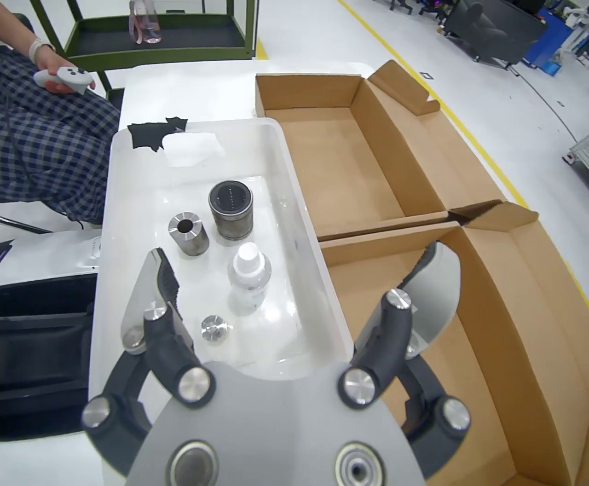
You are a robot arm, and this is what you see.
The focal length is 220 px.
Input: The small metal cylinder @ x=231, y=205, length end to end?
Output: Measured along its longest side, the small metal cylinder @ x=231, y=205 is about 7.9cm.
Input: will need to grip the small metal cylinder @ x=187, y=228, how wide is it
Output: A grasp on the small metal cylinder @ x=187, y=228 requires a jaw opening of about 3.6cm.
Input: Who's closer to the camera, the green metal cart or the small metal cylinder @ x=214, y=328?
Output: Comparing how far the green metal cart and the small metal cylinder @ x=214, y=328 are from the camera, the nearer is the small metal cylinder.
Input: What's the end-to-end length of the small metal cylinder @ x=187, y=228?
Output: From one end to the other, the small metal cylinder @ x=187, y=228 is roughly 5.8cm.
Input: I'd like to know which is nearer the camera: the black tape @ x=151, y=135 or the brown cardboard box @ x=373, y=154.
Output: Comparing how far the black tape @ x=151, y=135 and the brown cardboard box @ x=373, y=154 are from the camera, the nearer is the black tape.
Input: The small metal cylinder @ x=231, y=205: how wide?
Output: The real-world width of the small metal cylinder @ x=231, y=205 is close to 4.7cm.
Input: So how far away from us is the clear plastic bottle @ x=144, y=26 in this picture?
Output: Looking through the camera, the clear plastic bottle @ x=144, y=26 is about 77.5cm away.
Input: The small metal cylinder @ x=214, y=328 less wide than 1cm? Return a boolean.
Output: false
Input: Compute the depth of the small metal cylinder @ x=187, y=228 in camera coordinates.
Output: The distance from the camera to the small metal cylinder @ x=187, y=228 comes out to 27.0cm.
